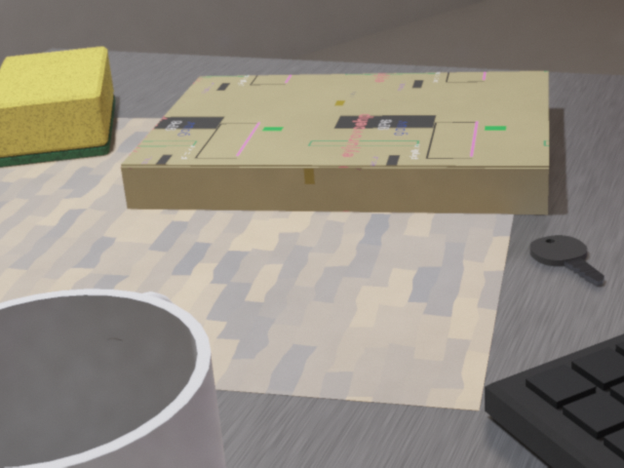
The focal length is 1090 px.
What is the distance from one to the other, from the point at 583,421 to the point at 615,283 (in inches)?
4.88

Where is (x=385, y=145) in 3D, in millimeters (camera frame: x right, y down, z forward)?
(36, -44, 539)

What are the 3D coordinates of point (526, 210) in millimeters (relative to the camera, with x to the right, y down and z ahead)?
(100, -11, 511)

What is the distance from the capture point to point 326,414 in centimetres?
37.9

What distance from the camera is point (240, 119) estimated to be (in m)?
0.590

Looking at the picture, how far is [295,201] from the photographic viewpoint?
1.746 feet

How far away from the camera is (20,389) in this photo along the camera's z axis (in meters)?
0.290

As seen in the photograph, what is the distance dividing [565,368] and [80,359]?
0.538 feet

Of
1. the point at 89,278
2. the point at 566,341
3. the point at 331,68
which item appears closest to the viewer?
the point at 566,341

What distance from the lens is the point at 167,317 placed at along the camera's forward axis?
0.897 feet

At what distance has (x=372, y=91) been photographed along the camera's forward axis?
2.022 ft

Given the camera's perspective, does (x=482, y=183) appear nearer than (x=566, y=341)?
No

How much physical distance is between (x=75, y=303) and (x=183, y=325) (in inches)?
1.39

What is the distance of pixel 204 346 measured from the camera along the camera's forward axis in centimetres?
25.5

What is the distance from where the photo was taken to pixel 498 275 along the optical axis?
461mm

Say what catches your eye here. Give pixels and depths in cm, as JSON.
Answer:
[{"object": "book", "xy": [350, 144], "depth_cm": 54.4}, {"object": "mug", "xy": [55, 388], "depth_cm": 29.4}, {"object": "key", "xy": [565, 255], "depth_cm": 46.6}, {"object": "sponge", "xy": [51, 107], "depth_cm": 60.7}]

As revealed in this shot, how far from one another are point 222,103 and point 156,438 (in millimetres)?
406

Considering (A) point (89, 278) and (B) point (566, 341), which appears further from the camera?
(A) point (89, 278)
